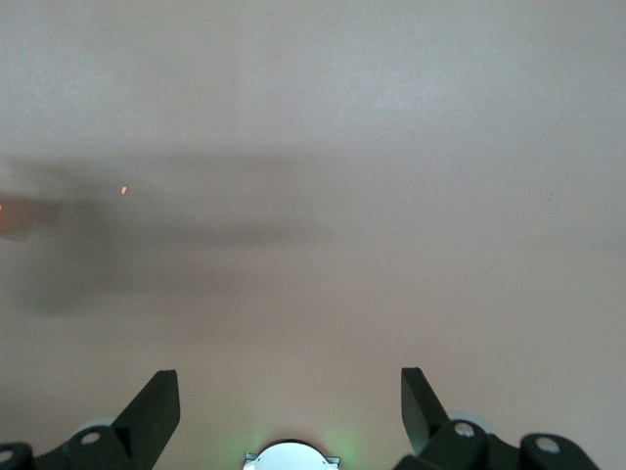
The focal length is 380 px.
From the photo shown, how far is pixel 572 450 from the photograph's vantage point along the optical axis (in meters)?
0.093

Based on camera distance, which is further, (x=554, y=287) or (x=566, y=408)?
(x=566, y=408)

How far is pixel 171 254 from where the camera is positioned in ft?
2.019

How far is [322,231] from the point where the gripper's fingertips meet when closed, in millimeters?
439

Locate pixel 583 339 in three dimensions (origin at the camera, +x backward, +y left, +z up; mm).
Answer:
(-642, -459, -176)

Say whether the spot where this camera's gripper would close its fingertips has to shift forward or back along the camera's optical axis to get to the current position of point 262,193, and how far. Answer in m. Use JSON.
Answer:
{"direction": "forward", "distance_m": 0.418}

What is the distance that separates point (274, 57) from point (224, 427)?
0.656 m

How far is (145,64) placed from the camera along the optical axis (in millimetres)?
530

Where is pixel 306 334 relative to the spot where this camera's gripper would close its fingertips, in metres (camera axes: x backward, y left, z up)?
(-0.490, 0.004, -0.109)

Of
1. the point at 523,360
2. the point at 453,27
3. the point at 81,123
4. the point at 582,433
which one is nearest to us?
the point at 453,27

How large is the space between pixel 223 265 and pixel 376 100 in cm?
34.8

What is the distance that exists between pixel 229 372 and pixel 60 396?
33.3cm

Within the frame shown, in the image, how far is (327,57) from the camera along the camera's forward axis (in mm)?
522

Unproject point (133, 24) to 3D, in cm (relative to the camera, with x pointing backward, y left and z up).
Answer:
(-51.5, 25.0, 29.1)

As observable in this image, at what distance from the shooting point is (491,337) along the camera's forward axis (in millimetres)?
646

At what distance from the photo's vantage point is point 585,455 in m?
0.093

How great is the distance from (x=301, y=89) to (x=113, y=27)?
271 millimetres

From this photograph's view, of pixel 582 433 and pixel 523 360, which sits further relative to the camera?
pixel 582 433

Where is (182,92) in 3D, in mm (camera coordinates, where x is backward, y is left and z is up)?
(-540, 191, 207)

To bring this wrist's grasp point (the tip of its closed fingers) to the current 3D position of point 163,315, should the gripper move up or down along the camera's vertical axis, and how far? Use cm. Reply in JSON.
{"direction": "down", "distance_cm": 7.7}

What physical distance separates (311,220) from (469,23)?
34.9 centimetres

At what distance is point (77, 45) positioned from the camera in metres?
0.525

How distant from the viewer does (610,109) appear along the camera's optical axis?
0.531 meters

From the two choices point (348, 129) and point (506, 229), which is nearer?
point (348, 129)

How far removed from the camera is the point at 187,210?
592 millimetres

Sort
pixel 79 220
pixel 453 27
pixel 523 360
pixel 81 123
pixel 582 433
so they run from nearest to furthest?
1. pixel 453 27
2. pixel 81 123
3. pixel 79 220
4. pixel 523 360
5. pixel 582 433

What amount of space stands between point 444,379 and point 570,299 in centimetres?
25.0
